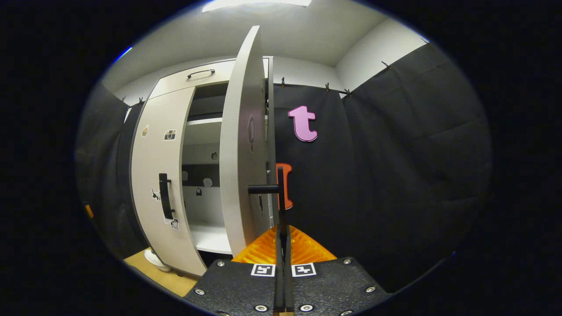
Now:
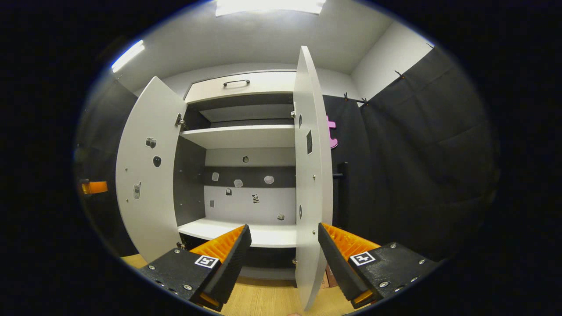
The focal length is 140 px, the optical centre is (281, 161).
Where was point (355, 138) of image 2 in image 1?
[336, 131]
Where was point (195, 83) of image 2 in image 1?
[163, 77]
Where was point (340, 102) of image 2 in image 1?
[321, 93]
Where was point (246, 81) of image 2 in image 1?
[211, 71]
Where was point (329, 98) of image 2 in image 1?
[310, 89]
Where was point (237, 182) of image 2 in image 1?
[206, 181]
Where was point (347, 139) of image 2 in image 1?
[328, 131]
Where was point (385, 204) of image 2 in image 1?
[369, 201]
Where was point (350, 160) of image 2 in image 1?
[330, 154]
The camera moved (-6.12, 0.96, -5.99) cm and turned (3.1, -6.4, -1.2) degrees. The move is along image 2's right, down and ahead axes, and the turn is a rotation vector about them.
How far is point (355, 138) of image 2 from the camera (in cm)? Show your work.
In image 1: (336, 131)
Lens distortion: too large to triangulate
Estimated depth ≈ 89.1 cm
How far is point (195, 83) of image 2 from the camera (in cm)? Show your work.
In image 1: (163, 77)
Lens distortion: too large to triangulate
Estimated depth ≈ 46.0 cm
